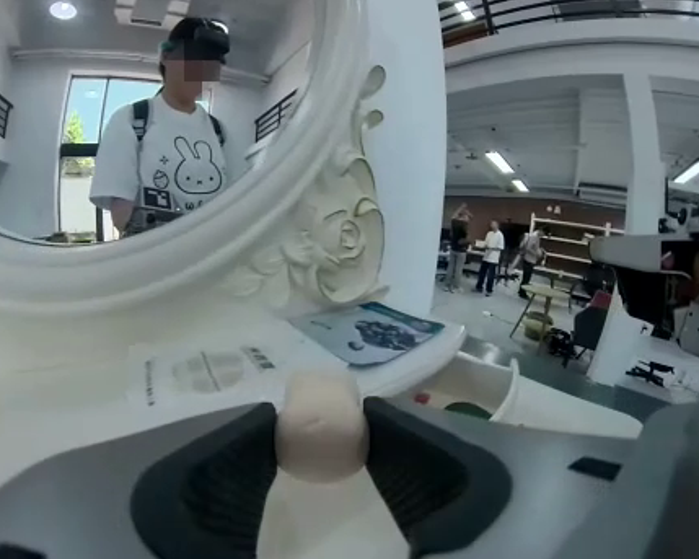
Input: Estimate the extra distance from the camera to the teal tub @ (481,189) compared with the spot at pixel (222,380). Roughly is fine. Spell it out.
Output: No teal tub visible.
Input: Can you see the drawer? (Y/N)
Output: Y.
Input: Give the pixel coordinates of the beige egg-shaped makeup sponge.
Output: (323,421)
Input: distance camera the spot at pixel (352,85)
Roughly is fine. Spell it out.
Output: Twenty-three centimetres.
